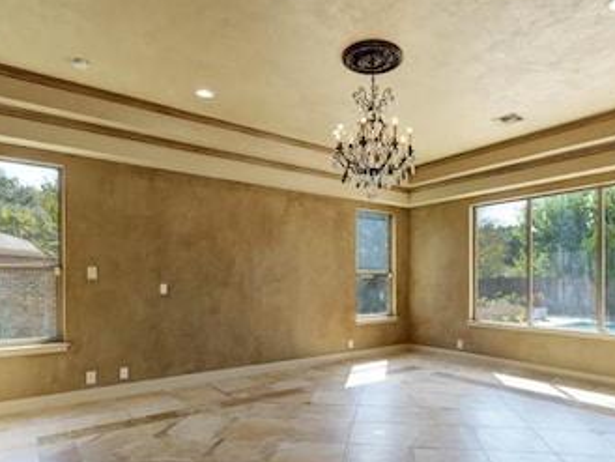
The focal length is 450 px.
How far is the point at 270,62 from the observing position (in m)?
3.84

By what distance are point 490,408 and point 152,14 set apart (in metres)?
4.34

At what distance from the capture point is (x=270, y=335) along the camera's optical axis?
616 cm

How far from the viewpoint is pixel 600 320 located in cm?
521

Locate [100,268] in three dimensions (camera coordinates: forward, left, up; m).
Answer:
(4.98, 2.17, -0.44)

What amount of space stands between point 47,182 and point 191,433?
116 inches

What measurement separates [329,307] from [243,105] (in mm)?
3325

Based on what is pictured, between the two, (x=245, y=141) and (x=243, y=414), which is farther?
(x=245, y=141)

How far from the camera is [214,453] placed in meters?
3.30

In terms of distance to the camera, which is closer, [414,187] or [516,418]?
[516,418]

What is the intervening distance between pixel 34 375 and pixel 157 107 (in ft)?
9.59

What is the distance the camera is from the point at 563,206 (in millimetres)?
5798

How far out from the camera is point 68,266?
482cm

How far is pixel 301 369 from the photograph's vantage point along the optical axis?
618 centimetres

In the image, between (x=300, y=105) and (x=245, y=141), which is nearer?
(x=300, y=105)

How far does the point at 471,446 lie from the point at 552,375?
2927 mm

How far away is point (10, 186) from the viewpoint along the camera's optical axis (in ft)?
15.5

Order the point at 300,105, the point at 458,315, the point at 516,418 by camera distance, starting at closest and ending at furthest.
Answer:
1. the point at 516,418
2. the point at 300,105
3. the point at 458,315

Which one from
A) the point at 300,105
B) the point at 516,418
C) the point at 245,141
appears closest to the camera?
the point at 516,418

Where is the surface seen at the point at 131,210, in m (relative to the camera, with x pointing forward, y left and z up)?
(5.23, 1.91, 0.18)

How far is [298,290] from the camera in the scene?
21.4 ft

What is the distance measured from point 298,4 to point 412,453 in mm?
3178

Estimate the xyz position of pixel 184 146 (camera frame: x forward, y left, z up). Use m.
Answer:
(5.51, 1.39, 0.92)
